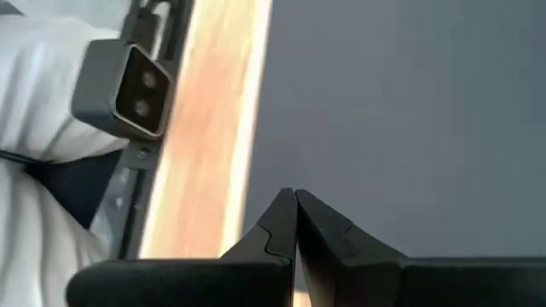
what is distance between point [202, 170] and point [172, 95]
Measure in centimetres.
5.9 centimetres
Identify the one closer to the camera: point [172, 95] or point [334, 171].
point [334, 171]
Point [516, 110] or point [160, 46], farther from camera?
point [160, 46]
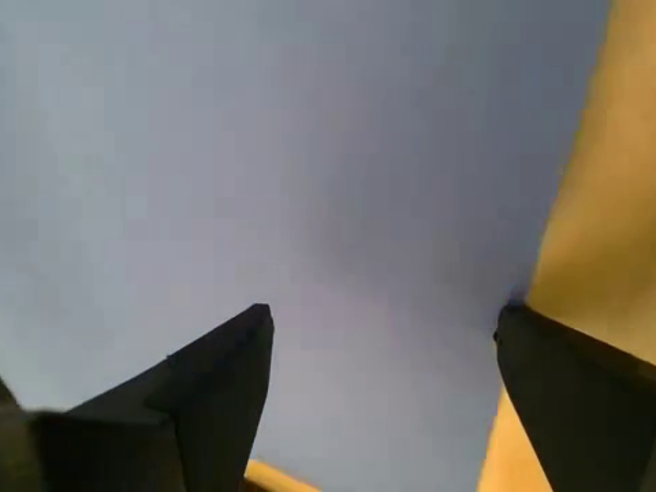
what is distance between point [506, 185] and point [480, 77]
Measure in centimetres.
2.2 centimetres
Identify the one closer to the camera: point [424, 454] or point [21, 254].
point [424, 454]
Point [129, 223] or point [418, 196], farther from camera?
point [129, 223]
